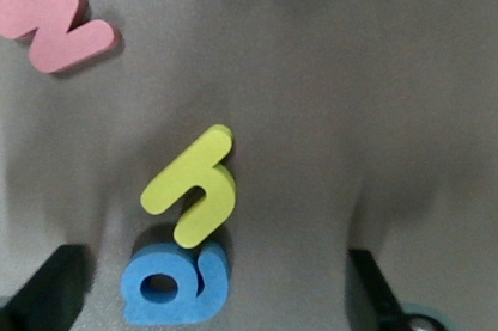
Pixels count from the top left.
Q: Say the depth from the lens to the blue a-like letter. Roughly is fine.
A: 15 cm
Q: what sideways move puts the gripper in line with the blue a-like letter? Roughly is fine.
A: left by 1 cm
